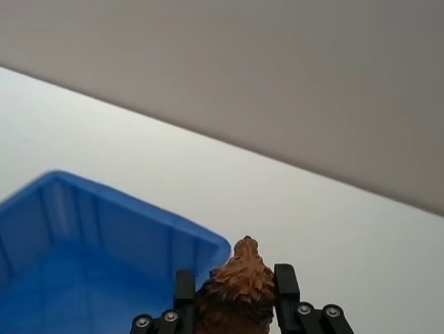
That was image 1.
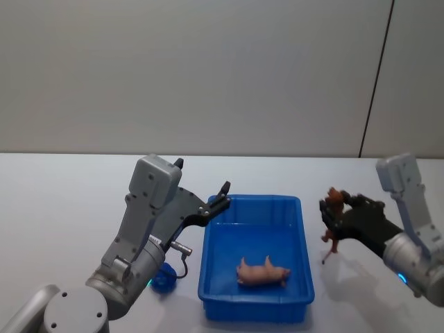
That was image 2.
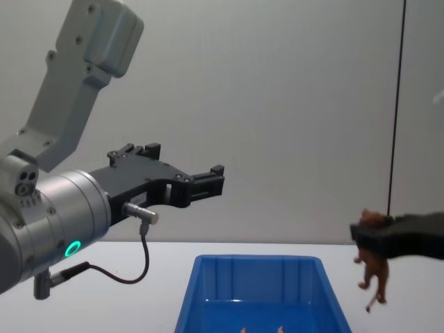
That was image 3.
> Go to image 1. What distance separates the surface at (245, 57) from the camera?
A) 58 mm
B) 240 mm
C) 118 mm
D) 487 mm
D
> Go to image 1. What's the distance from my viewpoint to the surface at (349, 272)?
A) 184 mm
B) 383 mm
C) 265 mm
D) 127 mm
B
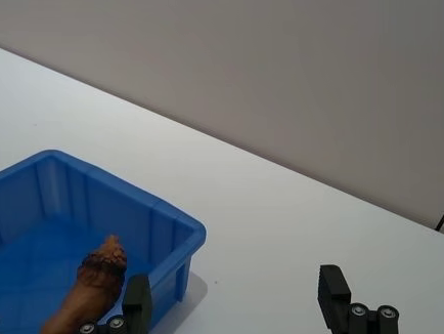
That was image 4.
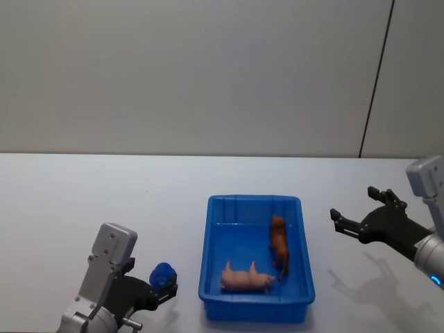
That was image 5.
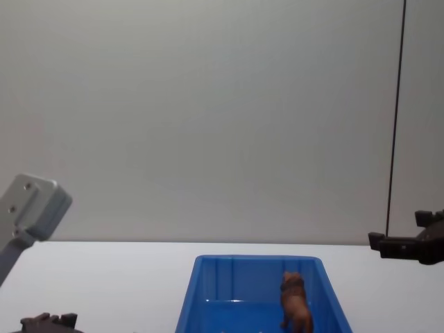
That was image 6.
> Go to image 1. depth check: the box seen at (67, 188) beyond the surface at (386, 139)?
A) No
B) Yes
A
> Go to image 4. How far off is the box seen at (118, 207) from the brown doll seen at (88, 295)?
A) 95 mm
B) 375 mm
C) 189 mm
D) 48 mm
A
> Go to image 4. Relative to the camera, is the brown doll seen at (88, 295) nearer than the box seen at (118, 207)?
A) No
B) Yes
B
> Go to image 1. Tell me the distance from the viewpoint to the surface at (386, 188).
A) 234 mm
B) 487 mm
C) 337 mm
B
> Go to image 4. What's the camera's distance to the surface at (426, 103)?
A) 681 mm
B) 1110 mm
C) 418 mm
C
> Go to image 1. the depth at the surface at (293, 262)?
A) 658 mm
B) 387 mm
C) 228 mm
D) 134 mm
B
